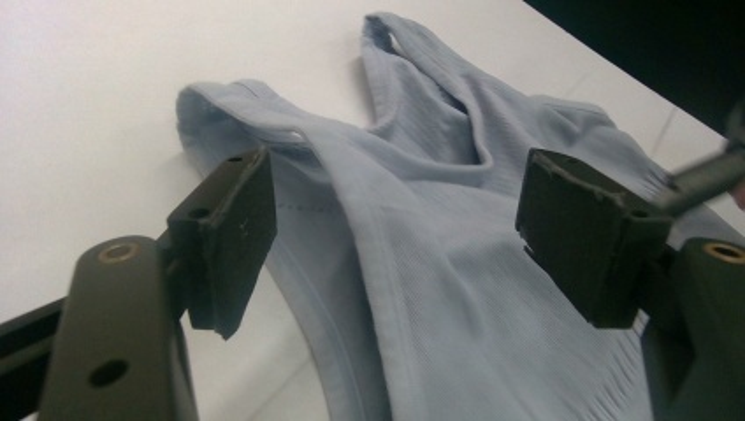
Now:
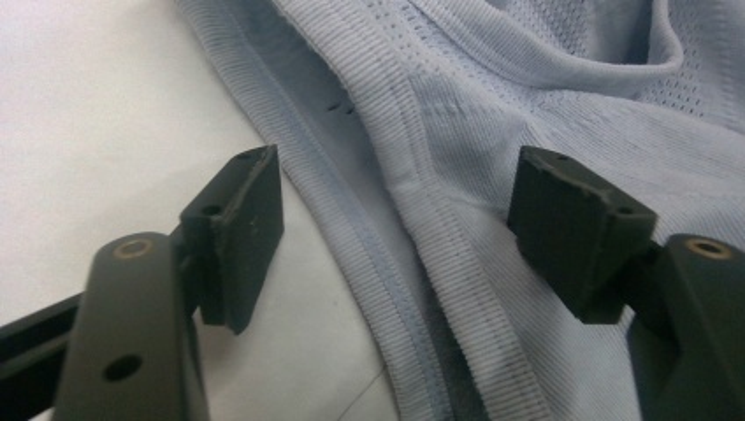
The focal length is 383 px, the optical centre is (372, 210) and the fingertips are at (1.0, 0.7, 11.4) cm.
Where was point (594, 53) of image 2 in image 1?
[451, 159]
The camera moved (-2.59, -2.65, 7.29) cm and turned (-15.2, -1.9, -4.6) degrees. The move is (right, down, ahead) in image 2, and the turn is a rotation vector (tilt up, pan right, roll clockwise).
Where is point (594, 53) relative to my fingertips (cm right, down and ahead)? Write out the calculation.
Same point in image 1: (451, 159)
Lens distortion: small
Without the rotation = (451, 159) rotated by (15.2, 1.9, 4.6) degrees = (479, 56)
Disparity in x = 479 - 594 = -115 px
Pixels from centre = 479 - 372 = 107 px
Depth = (focal length * move right - pixels from centre * move ahead) / disparity = (383 * (-2.59) - 107 * 7.29) / (-115) = (-991.97 - 780.03) / (-115) = -1772 / (-115) = 15.4 cm
Right of the camera = (x - centre x) * depth / focal length = (594 - 372) * 15.4 / 383 = 8.9 cm
Down from the camera = (y - centre y) * depth / focal length = (53 - 210) * 15.4 / 383 = -6.3 cm
Offset = (right, down, depth) - fingertips = (8.9, -6.3, 15.4) - (1.0, 0.7, 11.4) = (7.9, -7.0, 4.0) cm
Between the fingers? no
